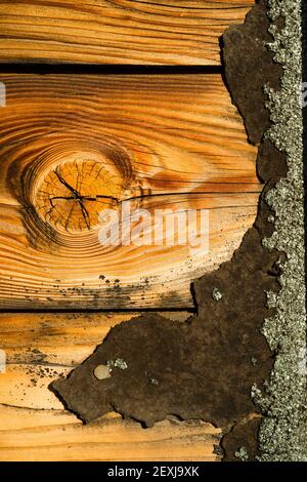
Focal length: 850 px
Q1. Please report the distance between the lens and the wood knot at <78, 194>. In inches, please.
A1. 16.1 in.

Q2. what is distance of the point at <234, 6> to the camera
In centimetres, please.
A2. 41.4 cm.

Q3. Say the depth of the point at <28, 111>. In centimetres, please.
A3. 41.1 cm.

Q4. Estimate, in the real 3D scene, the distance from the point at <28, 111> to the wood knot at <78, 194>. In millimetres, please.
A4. 47 mm.

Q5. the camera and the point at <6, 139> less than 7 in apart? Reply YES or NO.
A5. NO.

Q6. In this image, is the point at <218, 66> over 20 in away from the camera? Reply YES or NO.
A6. NO.

